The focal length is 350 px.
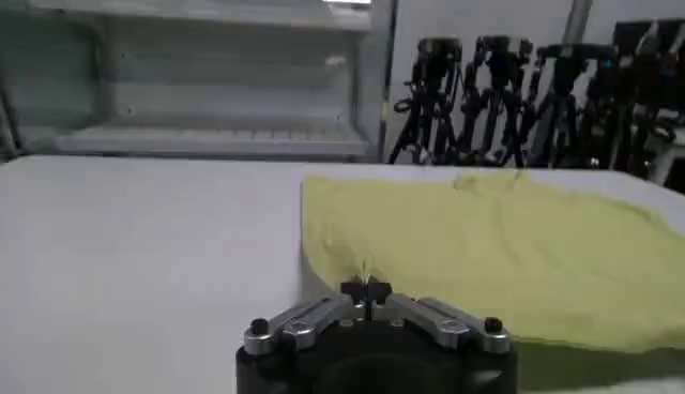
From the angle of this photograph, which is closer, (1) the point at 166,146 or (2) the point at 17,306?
(2) the point at 17,306

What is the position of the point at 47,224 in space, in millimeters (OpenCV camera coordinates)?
(-356, 27, 421)

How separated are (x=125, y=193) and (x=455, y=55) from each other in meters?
0.987

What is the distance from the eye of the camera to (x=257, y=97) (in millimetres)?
1385

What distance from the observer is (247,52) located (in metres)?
1.319

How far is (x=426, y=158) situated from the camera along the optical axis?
126.6cm

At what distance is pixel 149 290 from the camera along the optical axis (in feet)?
1.067

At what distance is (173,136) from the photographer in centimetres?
108.0

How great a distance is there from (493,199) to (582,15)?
67.56 inches

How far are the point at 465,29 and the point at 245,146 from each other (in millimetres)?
1208

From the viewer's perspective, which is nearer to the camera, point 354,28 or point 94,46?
point 354,28

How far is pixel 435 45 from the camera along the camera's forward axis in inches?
46.19

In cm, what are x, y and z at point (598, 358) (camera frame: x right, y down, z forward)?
(19.9, 12.2, 27.2)

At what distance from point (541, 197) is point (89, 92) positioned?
1.407 m

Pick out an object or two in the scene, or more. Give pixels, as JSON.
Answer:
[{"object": "T-shirt", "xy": [502, 246]}]

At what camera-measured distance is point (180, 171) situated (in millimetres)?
607

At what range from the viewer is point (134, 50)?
4.154ft

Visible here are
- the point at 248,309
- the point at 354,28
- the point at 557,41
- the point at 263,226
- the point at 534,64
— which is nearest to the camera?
the point at 248,309
